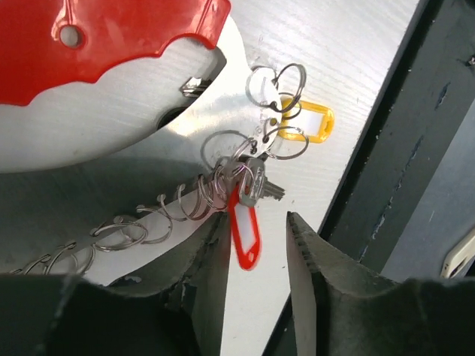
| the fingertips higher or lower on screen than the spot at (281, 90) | lower |
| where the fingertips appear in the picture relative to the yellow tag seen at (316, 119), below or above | below |
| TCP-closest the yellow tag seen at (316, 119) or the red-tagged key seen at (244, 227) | the red-tagged key |
